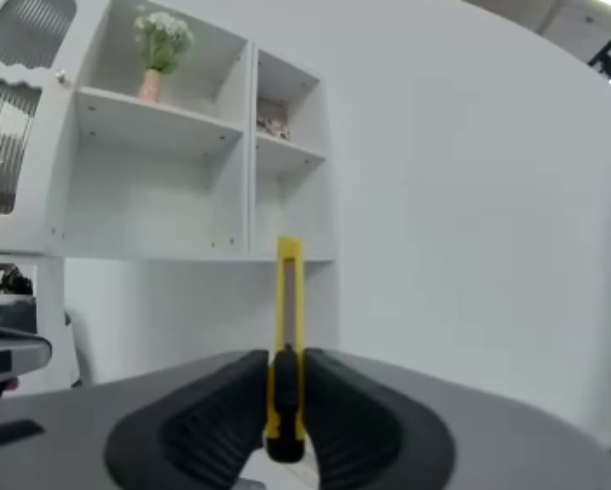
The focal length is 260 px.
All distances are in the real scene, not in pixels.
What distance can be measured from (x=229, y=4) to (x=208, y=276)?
1.54m

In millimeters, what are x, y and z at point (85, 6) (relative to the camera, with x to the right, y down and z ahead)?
(-475, -509, 316)

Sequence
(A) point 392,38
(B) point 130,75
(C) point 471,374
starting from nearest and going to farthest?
(B) point 130,75, (C) point 471,374, (A) point 392,38

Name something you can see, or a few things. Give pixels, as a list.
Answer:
- knife [288, 341]

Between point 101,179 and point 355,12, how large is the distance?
1.38m

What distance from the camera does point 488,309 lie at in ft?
2.78

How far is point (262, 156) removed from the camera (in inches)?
29.28

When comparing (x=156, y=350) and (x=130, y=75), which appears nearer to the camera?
(x=130, y=75)

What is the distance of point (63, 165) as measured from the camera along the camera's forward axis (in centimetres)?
38.4

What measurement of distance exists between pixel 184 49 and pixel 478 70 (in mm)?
1233

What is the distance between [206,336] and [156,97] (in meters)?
0.92

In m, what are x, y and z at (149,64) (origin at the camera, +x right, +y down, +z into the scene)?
(-0.379, -0.435, 0.486)

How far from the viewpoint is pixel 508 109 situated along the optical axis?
0.90 meters

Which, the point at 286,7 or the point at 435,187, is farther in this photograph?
the point at 286,7

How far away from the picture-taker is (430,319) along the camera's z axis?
2.874ft

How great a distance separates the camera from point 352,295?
89.0 centimetres

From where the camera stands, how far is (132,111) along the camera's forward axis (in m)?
0.45

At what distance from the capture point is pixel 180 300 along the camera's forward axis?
1.07 metres
